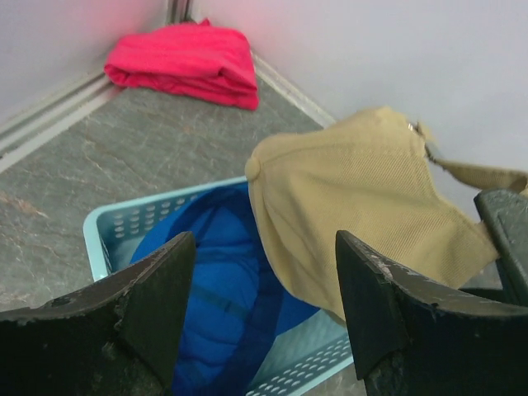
Would a right-to-left scan of this photo reach the bright blue hat at (206, 285) before the tan hat at (355, 206)? no
Which statement about distance from the camera is true: the bright blue hat at (206, 285) is nearer or the tan hat at (355, 206) is nearer? the tan hat is nearer
If the image were cropped to keep only x < width / 2, would the tan hat at (355, 206) be cut out? yes
With image rows numbered from the top starting at zero, is the row number of the tan hat at (355, 206) smaller than that of the bright blue hat at (206, 285)? yes
